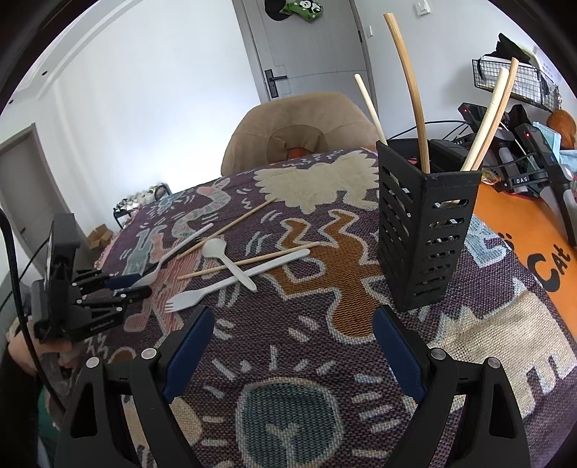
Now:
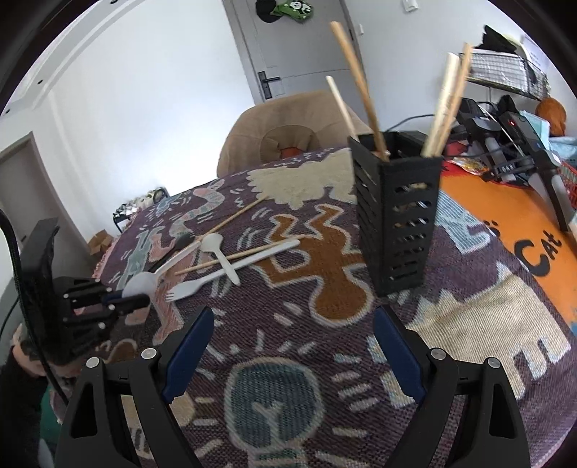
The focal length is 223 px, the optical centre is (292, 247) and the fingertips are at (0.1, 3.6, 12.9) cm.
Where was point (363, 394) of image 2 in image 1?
[385, 416]
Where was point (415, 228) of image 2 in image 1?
[446, 244]
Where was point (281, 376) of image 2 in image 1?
[298, 397]
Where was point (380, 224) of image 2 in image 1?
[412, 239]
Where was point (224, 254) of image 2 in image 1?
[232, 260]
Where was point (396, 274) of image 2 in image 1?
[419, 290]
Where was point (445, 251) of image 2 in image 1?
[464, 265]
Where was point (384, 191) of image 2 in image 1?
[423, 205]
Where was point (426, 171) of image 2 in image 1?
[465, 187]
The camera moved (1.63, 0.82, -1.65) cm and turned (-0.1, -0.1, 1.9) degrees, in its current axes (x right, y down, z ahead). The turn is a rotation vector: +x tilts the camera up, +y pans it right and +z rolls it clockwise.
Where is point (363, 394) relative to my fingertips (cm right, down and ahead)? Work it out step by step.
Same point in image 1: (385, 416)
Lens distortion: too large to triangulate
Depth by eye ≈ 12.3 cm
Right of the camera ≈ 4.9 cm
Down from the camera ≈ 10.1 cm
From the fingertips = (right, down, depth) - fingertips = (4.9, 10.1, 12.3) - (0.1, 3.6, 12.9) = (4.8, 6.5, -0.6) cm
Would the fingertips close on that exact spot? no
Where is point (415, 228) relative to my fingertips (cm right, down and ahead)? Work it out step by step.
Same point in image 1: (446, 244)
Lens distortion: too large to triangulate
Depth by eye ≈ 13.7 cm
Right of the camera ≈ 8.6 cm
Down from the camera ≈ -1.4 cm
From the fingertips = (right, down, depth) - fingertips = (8.6, -1.4, 13.7) - (0.1, 3.6, 12.9) = (8.5, -5.0, 0.8) cm
Would the fingertips close on that exact spot? no
